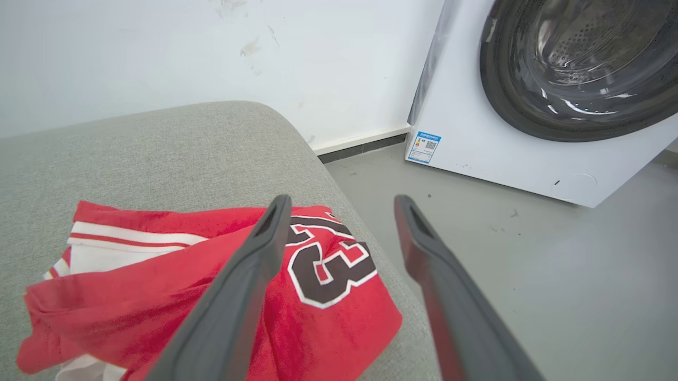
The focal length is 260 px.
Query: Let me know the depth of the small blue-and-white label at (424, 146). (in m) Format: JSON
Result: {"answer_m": 0.845}
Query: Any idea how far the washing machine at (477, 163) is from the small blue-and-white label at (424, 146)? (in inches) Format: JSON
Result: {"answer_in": 7.5}
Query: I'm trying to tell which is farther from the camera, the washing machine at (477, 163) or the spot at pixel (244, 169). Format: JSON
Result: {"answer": "washing machine at (477, 163)"}
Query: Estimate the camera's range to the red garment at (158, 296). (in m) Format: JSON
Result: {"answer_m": 0.134}
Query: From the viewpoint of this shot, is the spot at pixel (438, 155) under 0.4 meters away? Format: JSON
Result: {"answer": false}
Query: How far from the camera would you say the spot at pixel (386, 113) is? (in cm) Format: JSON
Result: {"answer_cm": 87.3}
